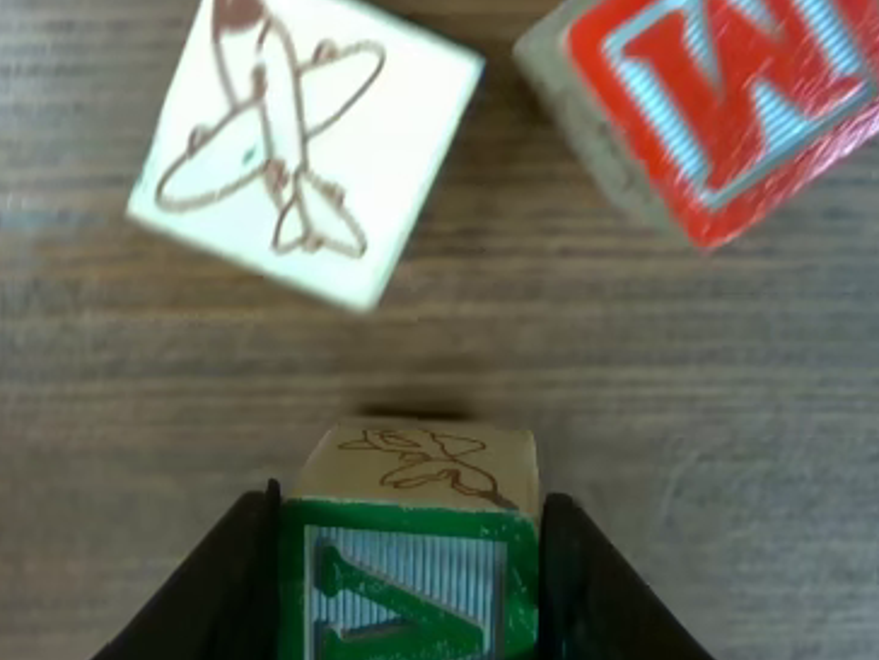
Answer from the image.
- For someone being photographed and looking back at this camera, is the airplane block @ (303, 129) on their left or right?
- right
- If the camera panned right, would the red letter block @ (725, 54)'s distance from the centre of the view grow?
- no
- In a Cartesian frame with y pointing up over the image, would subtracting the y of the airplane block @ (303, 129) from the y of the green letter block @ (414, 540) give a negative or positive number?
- negative
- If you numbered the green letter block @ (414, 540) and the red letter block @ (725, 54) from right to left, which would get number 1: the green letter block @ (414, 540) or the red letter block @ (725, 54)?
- the red letter block
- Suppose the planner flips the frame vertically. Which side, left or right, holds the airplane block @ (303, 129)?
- left
